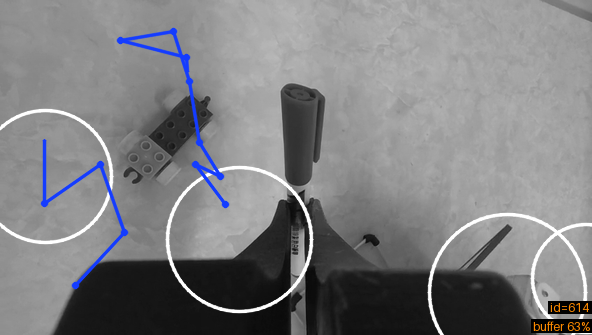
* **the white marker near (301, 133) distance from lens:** 0.102 m
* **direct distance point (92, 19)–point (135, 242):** 0.244 m
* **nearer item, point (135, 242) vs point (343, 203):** point (135, 242)
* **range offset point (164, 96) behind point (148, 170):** 0.045 m
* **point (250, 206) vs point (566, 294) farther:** point (566, 294)
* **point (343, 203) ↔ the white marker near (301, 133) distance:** 0.335 m
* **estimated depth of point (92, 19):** 0.315 m
